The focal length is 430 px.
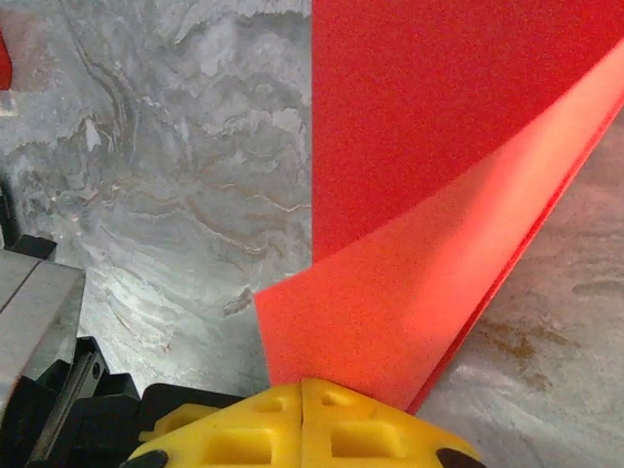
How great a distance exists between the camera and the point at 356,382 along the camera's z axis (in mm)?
94

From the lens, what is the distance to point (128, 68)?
0.196m

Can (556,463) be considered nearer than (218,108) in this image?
Yes

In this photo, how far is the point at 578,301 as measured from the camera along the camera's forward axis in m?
0.083

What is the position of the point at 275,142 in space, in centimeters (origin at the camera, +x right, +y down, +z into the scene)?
(-1.2, -2.8, 13.5)

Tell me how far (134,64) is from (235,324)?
0.405 feet

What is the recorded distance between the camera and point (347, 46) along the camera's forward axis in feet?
0.346

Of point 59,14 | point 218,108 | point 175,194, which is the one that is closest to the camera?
point 218,108

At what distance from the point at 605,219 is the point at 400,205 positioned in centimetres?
4.0

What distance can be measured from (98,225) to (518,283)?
24.6cm

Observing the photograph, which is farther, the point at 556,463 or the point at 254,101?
the point at 254,101

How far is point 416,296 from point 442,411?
35 mm

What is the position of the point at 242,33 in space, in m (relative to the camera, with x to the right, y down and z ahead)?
(-0.022, -0.063, 0.137)

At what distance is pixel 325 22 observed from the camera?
11.0 cm

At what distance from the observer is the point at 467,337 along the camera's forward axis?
101mm

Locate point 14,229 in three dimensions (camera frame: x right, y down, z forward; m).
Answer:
(-0.305, -0.005, 0.431)

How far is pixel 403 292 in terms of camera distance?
9.7 centimetres

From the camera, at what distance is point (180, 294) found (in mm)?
201

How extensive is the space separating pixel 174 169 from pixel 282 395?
0.419 ft

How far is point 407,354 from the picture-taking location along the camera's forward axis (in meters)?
0.101

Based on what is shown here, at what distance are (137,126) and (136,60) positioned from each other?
0.029 meters

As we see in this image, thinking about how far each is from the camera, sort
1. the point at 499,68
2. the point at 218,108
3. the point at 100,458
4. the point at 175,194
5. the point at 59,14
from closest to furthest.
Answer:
the point at 499,68
the point at 100,458
the point at 218,108
the point at 175,194
the point at 59,14

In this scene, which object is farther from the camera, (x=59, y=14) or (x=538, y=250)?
(x=59, y=14)
